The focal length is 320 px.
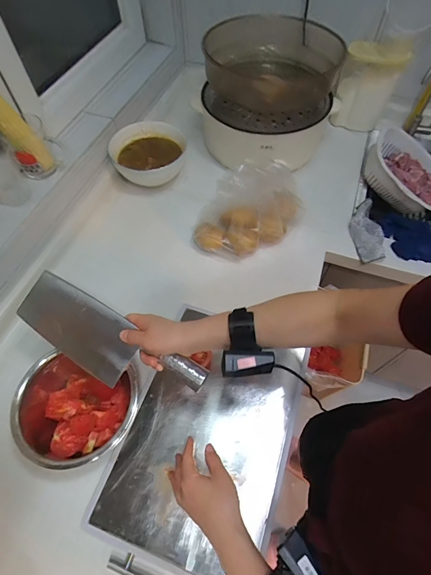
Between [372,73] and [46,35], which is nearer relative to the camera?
[372,73]

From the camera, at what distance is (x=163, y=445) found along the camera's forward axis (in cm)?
53.8

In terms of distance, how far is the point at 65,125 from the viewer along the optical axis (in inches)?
29.50

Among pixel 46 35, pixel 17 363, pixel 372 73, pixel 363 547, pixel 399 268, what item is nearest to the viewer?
pixel 363 547

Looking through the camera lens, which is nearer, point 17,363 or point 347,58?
point 17,363

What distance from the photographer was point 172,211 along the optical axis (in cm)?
83.5

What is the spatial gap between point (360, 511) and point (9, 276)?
70.9 cm

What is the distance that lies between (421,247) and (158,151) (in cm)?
68.4

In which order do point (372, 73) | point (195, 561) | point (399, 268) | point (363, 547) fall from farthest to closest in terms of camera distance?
point (372, 73), point (399, 268), point (195, 561), point (363, 547)

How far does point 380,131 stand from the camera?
932 mm

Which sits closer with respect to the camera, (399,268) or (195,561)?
(195,561)

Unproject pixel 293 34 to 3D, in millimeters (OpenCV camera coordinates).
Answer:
(178, -578, 738)

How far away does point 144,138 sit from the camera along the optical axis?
2.778 feet

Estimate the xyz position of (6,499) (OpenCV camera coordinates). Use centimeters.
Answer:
(-33.9, 34.4, 52.6)

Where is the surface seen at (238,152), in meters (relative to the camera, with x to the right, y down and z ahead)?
(0.059, -0.343, 0.820)

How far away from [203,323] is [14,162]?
513mm

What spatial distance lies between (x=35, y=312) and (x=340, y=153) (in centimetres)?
92.9

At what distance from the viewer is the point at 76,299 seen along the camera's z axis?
0.561 meters

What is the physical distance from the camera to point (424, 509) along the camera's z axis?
36.0 centimetres

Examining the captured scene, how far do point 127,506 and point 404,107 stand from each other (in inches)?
44.03

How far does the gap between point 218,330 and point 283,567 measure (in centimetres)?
26.5

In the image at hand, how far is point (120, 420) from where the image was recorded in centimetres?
55.1

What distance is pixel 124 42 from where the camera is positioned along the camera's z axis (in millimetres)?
821
